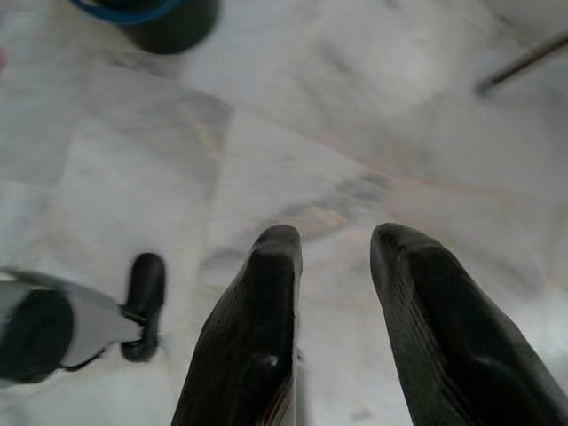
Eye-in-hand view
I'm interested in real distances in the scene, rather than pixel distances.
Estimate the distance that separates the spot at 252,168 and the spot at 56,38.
593 millimetres
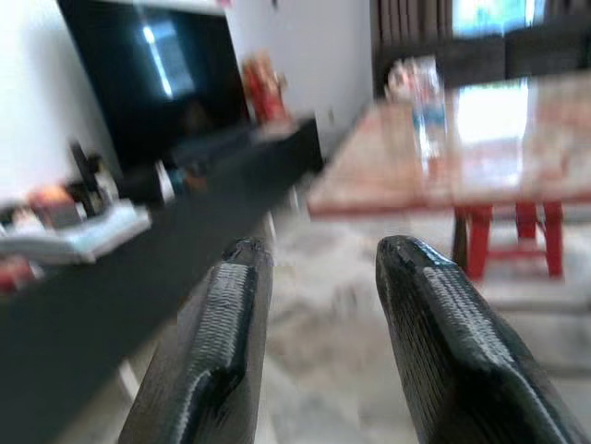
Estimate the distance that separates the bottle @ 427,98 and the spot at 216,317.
604 millimetres
